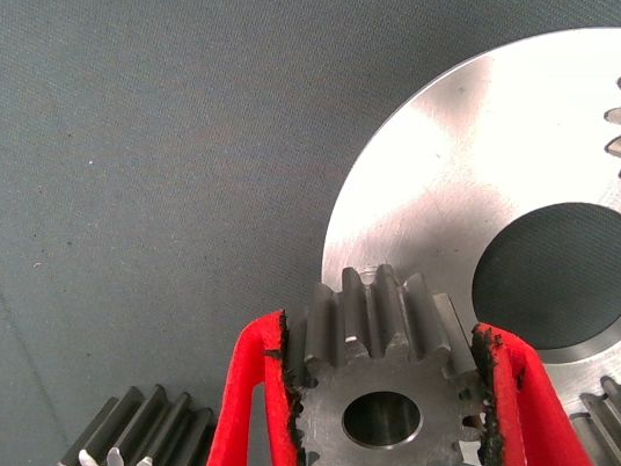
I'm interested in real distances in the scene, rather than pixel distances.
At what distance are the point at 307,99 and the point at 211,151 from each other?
33 millimetres

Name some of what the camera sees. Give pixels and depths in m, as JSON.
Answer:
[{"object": "gear", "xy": [382, 410], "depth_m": 0.091}]

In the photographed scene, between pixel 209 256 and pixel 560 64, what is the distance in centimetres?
11.5

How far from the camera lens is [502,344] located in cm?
8.0

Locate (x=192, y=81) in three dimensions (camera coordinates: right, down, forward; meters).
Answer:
(-0.034, -0.043, 0.130)

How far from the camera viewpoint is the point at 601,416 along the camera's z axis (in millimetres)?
131

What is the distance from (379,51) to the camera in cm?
12.3

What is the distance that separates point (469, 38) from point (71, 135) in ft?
0.39

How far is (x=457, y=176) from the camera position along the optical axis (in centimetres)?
12.1

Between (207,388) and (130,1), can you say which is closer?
(130,1)

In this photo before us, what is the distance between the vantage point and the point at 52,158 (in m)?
0.14

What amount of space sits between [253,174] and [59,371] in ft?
0.35

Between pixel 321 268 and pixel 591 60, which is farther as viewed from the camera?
pixel 321 268

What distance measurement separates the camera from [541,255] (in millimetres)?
134

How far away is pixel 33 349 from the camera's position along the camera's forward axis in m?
0.17

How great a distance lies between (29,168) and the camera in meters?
0.15

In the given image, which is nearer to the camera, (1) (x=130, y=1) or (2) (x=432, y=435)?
(2) (x=432, y=435)

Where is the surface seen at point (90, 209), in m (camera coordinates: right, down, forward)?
(-0.070, -0.008, 0.148)
